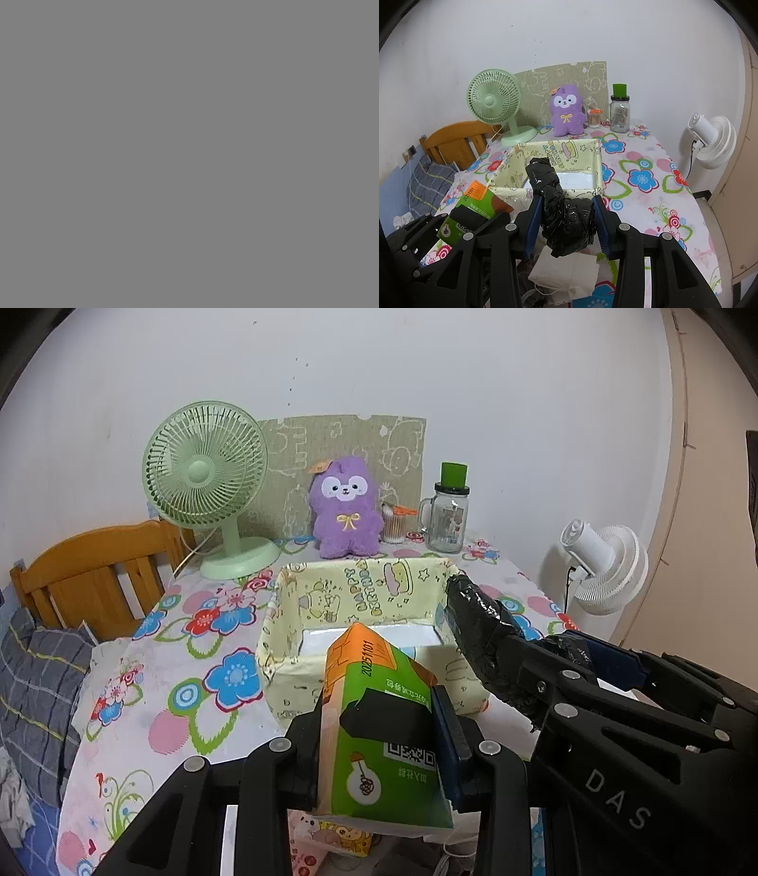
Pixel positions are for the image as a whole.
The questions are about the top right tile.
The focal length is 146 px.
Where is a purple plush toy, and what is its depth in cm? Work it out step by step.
Location: (567, 110)
Edge pixels: (550, 111), (581, 108)
Apparent size = √((581 − 550)² + (111 − 108)²) = 31 px
True size ≈ 12.1 cm
Depth = focal length × true size ÷ apparent size = 146 × 12.1 ÷ 31 = 57.0 cm
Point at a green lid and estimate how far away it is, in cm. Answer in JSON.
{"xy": [619, 90], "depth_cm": 44.7}
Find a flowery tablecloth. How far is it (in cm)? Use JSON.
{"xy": [639, 177], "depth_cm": 32.7}
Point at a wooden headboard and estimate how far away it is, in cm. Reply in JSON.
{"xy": [457, 139], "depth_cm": 75.9}
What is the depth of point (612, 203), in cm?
28.2
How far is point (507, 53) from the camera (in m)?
0.488
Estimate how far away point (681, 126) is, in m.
0.597
